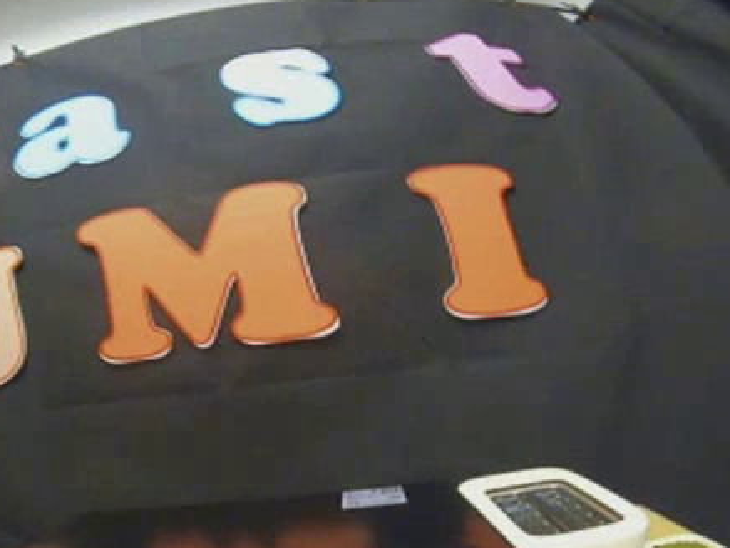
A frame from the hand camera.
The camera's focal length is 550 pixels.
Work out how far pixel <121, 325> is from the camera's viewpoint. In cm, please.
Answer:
roughly 74 cm
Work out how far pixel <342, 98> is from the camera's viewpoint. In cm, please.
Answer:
roughly 80 cm
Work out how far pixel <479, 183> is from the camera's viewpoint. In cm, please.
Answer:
roughly 79 cm
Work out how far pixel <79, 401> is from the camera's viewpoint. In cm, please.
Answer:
roughly 73 cm
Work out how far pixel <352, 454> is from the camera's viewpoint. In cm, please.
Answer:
roughly 74 cm
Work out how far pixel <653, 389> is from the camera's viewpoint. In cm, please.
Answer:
roughly 76 cm
